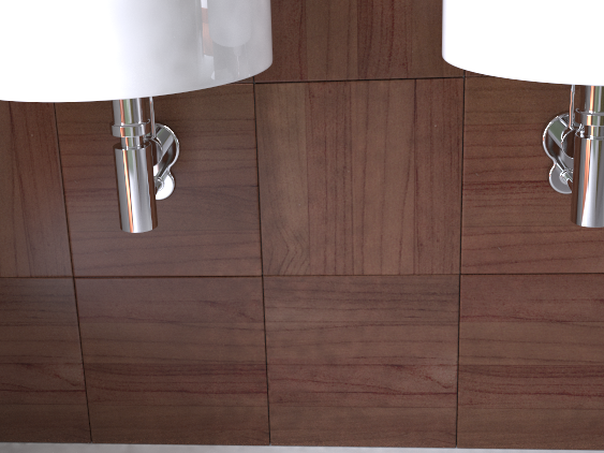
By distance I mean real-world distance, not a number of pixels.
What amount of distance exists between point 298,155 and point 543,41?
20.7 inches

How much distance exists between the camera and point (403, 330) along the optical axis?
157 cm

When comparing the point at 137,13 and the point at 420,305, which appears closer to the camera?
the point at 137,13

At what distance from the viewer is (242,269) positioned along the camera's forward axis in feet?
5.08

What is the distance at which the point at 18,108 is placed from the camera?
1.47 meters

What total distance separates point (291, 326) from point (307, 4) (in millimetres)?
525

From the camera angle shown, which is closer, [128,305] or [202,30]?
[202,30]

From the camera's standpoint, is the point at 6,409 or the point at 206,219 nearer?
the point at 206,219

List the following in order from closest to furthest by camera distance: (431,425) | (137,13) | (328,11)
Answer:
(137,13)
(328,11)
(431,425)

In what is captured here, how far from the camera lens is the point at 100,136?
148 centimetres

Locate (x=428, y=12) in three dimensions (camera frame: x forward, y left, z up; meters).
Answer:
(1.40, -0.19, 0.31)

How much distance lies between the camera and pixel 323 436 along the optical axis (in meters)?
1.65

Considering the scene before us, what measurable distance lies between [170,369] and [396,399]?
1.26 feet

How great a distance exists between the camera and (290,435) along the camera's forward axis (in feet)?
5.41

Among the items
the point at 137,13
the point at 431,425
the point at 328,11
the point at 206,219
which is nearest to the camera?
the point at 137,13

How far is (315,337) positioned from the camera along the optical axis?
1.59 meters

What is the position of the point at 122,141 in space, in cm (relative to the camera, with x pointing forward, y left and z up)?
(131, 25, 12)

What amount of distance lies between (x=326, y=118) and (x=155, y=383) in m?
0.55

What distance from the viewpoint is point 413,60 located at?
56.1 inches

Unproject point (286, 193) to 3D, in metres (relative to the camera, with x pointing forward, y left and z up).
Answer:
(1.50, 0.02, 0.05)

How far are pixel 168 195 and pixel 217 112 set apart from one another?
0.16 meters

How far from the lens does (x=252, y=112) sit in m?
1.46

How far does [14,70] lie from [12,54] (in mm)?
18
